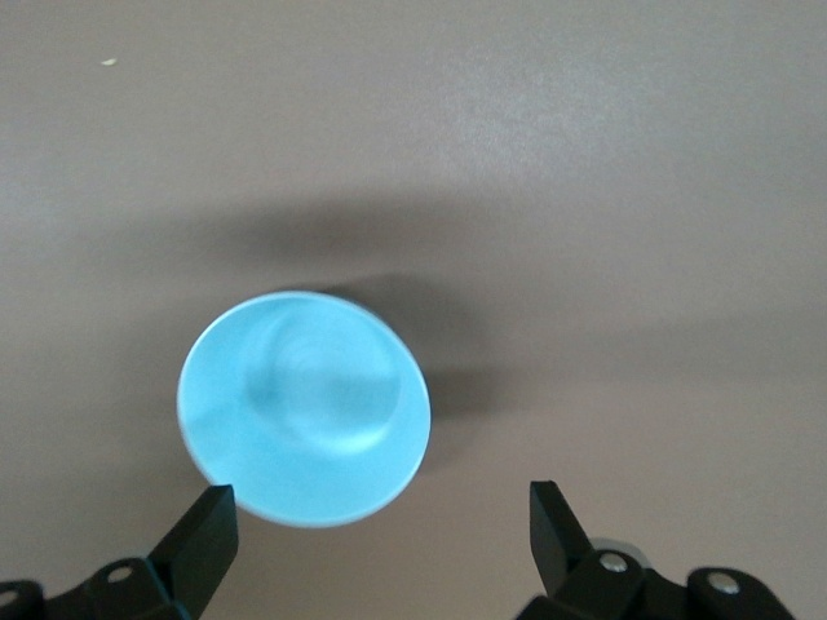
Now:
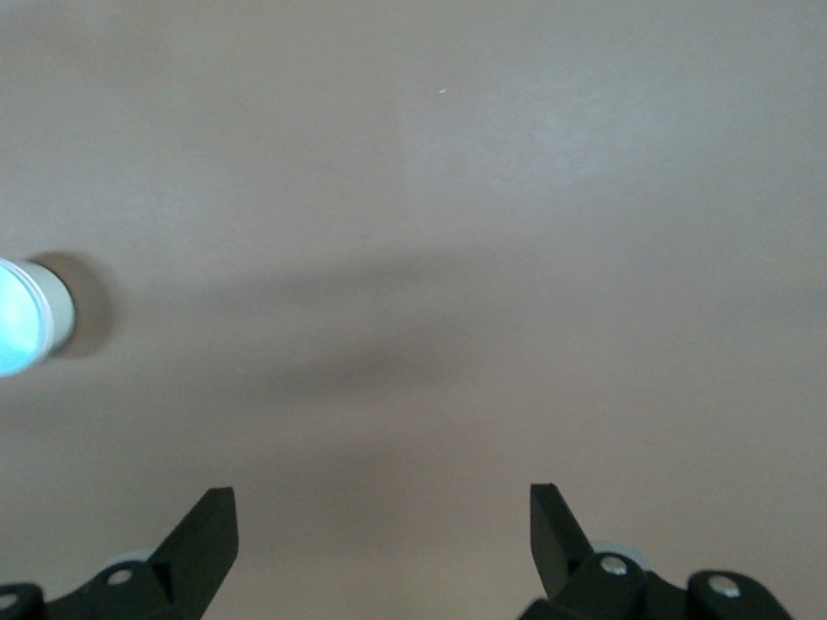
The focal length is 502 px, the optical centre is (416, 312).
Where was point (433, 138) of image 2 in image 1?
[106, 155]
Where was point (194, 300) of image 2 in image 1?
out of view
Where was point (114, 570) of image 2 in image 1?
on the gripper
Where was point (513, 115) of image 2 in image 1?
[245, 118]
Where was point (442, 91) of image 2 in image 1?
[112, 66]
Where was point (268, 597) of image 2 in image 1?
out of view
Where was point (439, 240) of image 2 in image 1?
[139, 332]
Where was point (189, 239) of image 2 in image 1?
out of view
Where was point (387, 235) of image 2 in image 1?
[49, 320]
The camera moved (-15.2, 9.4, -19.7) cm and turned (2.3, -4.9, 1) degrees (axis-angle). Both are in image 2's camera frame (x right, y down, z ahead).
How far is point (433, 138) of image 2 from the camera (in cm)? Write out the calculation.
Same point in image 1: (106, 155)
Lens distortion: small
With the camera's turn undone = (106, 155) rotated by (-2.3, 4.9, -1) degrees = (163, 188)
Disparity in x = 163 - 433 = -270 px
Pixels from centre = 163 - 416 = -253 px
Depth = (focal length * move right - pixels from centre * move ahead) / disparity = (502 * (-15.2) - (-253) * (-19.7)) / (-270) = (-7630.4 - 4984.1) / (-270) = -12614.5 / (-270) = 46.7 cm
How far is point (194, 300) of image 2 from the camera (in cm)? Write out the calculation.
Same point in image 1: out of view, so can't triangulate
Estimated depth: about 53.3 cm
